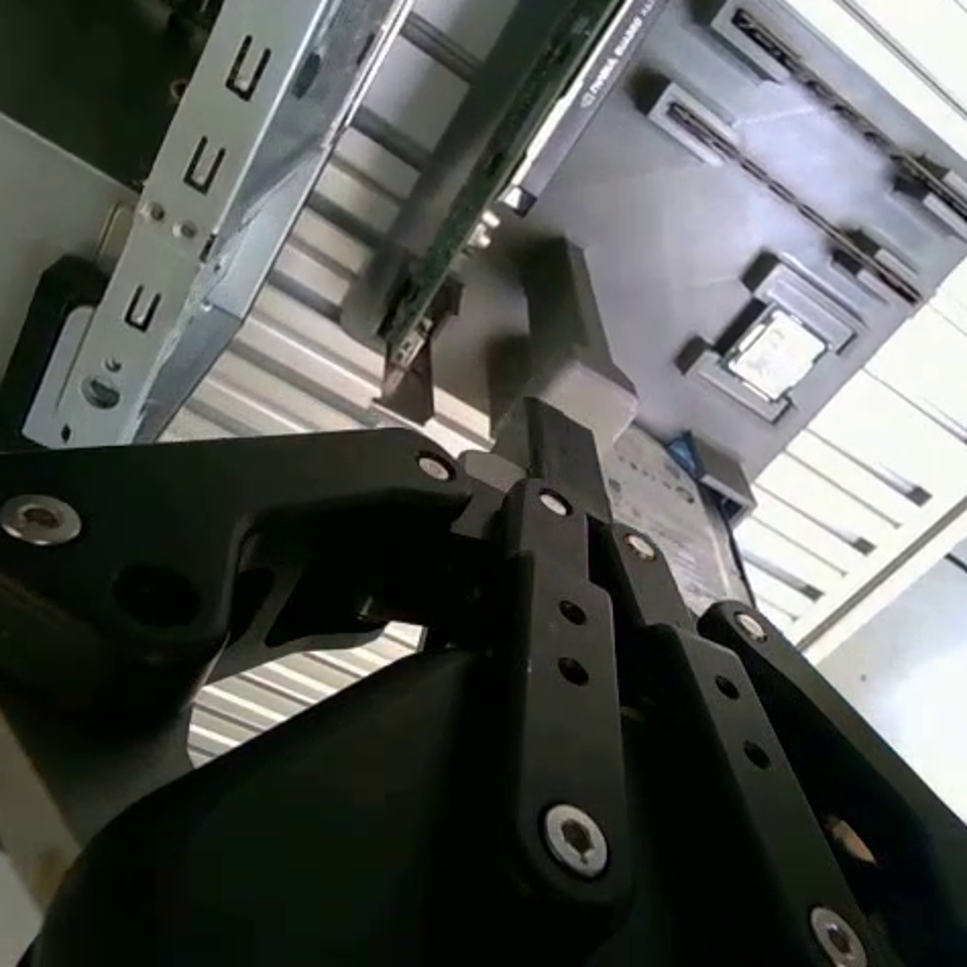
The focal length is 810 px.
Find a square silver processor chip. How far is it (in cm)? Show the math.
Location: (780, 351)
Opposite edges: (750, 386), (800, 324)
Apparent size = sqrt((800 - 750)^2 + (386 - 324)^2) = 80 px
Actual size: about 3.4 cm
Distance = focal length * actual size / apparent size = 810 * 3.4 / 80 = 34.4 cm
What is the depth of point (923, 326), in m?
0.372
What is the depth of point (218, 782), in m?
0.061
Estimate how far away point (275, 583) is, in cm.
9.6
